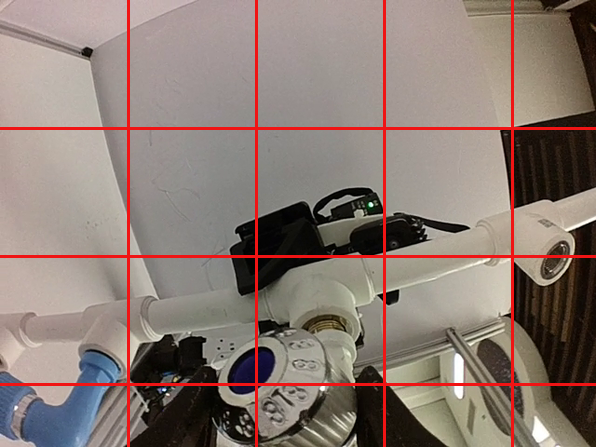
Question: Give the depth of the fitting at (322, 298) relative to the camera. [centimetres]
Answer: 16.3 cm

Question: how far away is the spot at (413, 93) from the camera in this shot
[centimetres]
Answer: 65.8 cm

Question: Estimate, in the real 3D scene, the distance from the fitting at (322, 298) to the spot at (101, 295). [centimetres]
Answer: 56.5 cm

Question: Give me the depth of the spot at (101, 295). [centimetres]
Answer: 54.9 cm

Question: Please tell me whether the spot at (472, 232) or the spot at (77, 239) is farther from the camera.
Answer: the spot at (77, 239)

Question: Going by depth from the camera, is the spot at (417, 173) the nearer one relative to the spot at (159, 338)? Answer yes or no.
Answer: no

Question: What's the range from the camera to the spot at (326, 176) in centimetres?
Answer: 71.4 cm

